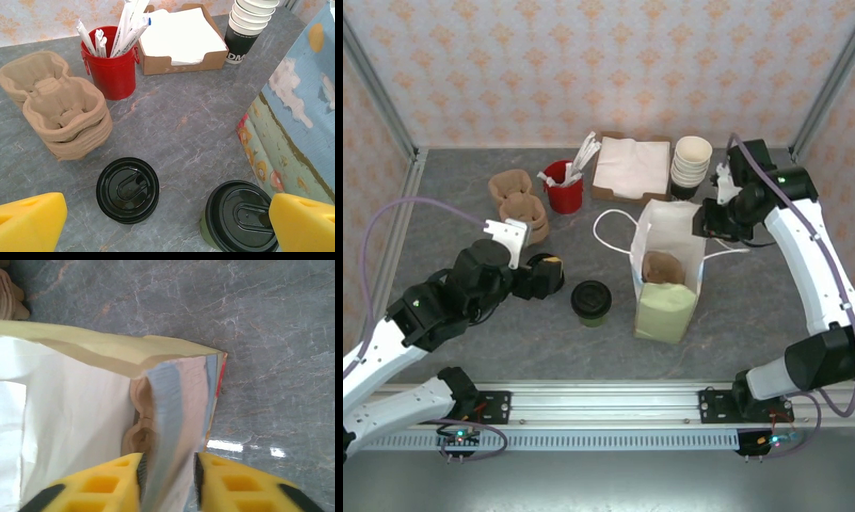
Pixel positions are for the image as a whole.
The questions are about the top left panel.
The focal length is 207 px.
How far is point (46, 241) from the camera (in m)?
0.080
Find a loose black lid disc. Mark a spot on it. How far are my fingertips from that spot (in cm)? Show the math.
Where the fingertips would meet: pixel (167, 202), depth ≈ 9.4 cm
Loose black lid disc: pixel (127, 190), depth ≈ 30.8 cm
Ahead = object depth - fingertip depth = 30.8 - 9.4 = 21.4 cm
Right of the fingertips ≈ -5.7 cm
Down from the fingertips ≈ 6.1 cm
Straight-line distance = √(ahead² + right² + down²) = √(21.4² + (-5.7)² + 6.1²) = 23.0 cm
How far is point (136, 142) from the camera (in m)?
0.402
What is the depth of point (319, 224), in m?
0.065
